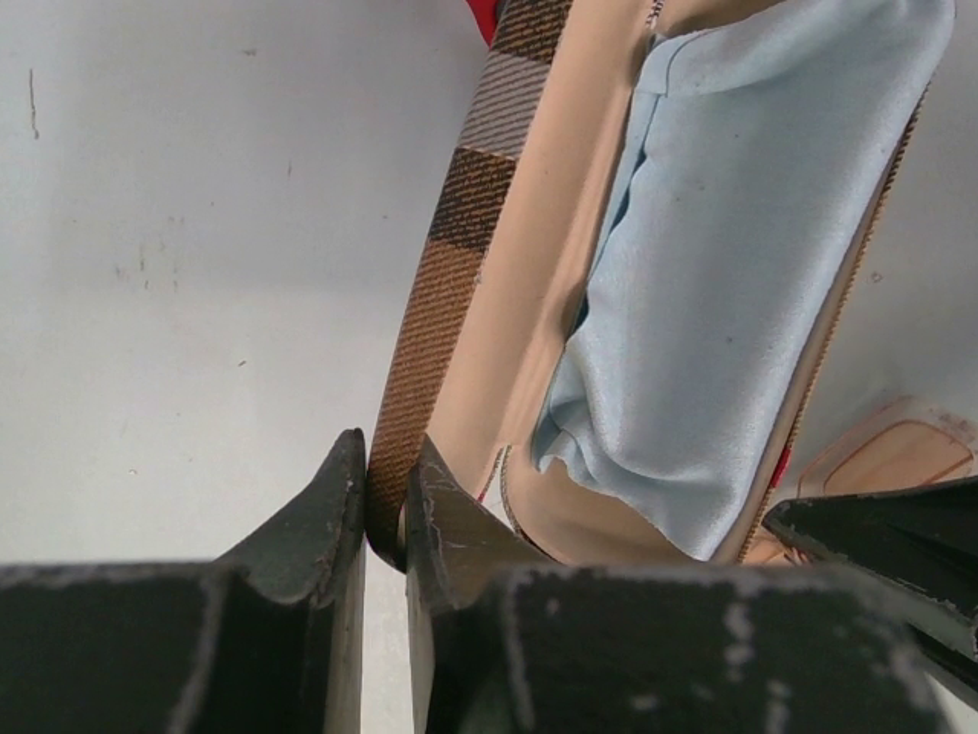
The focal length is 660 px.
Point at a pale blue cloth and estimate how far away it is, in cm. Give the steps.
Position in the image: (775, 95)
Endpoints: (613, 186), (832, 283)
Size in the image = sqrt((832 - 613)**2 + (283 - 186)**2) = 240 px
Physical size ~ 5.4 cm
Distance from the camera = focal length * physical size / size in the image = 660 * 5.4 / 240 = 14.9 cm
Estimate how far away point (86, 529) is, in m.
0.260
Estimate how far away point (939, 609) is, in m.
0.188
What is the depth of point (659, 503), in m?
0.159
